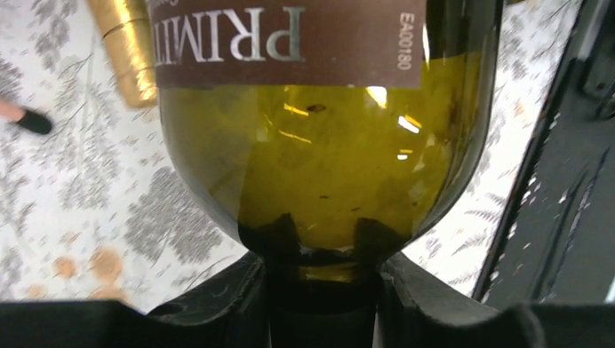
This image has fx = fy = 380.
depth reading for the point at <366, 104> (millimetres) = 60
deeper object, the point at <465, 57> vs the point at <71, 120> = point at <71, 120>
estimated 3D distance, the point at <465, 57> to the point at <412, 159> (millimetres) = 20
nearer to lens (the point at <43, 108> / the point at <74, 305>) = point at <74, 305>
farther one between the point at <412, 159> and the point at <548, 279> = point at <548, 279>
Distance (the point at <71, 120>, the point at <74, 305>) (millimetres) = 387
